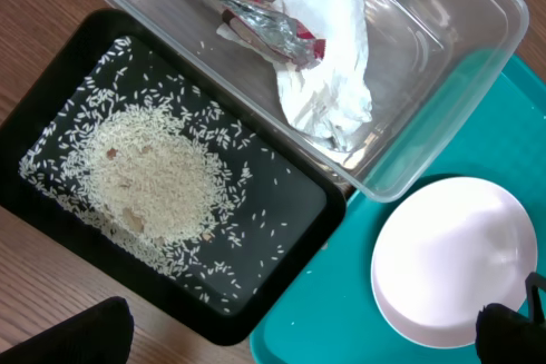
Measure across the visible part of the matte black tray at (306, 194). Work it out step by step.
Real span ≈ 29.5 cm
Opposite edges: (33, 86), (287, 284)
Span in pixels = √((287 − 33)² + (284 − 86)²) = 322 px
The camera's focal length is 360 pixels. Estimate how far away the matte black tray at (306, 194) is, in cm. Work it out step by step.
Depth = focal length × real span / span in pixels = 360 × 29.5 / 322 = 33.0 cm
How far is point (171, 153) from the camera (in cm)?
34.0
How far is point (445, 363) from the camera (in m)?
0.416
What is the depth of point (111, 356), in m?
0.086
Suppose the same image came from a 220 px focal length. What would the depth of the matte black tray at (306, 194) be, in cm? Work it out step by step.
Depth = focal length × real span / span in pixels = 220 × 29.5 / 322 = 20.2 cm
